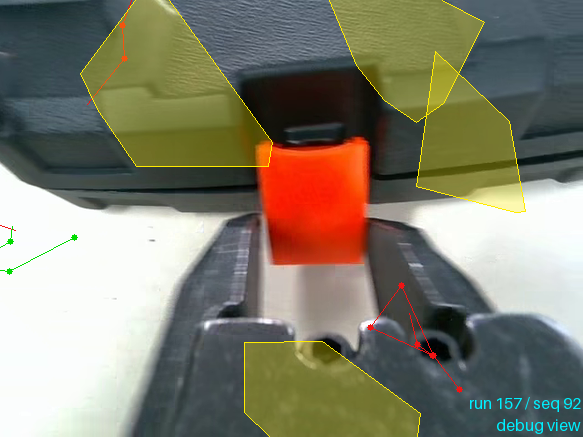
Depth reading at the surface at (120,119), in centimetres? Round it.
I'd say 9 cm.

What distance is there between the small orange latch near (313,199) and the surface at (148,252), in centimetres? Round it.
About 8 cm.

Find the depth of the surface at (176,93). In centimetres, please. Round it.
9 cm or so.

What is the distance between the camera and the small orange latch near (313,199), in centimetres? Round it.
9 cm or so.

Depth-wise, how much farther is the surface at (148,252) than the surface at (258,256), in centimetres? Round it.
5 cm farther.

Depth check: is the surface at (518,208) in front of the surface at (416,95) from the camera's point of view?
Nope.

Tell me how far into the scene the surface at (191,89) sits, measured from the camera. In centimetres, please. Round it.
9 cm from the camera.

